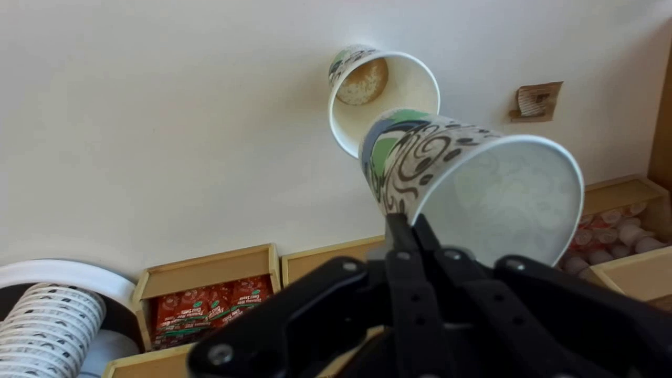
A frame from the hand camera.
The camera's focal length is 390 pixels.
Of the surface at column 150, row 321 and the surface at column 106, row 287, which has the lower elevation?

the surface at column 106, row 287

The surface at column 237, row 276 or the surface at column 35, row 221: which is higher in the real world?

the surface at column 237, row 276

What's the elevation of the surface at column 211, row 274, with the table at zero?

3 centimetres

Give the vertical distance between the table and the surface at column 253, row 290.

6 centimetres

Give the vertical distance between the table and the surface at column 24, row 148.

0 centimetres

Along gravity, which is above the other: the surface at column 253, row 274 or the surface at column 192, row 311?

the surface at column 192, row 311

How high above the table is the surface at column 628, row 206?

3 centimetres

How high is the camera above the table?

39 centimetres

